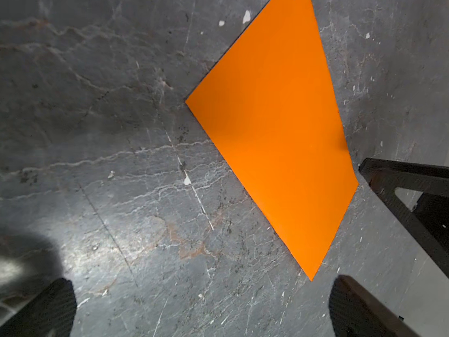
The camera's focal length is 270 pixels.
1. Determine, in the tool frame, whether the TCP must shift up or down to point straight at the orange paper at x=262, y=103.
up
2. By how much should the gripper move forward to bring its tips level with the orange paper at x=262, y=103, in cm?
8.1
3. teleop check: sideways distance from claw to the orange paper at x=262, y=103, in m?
right by 0.034
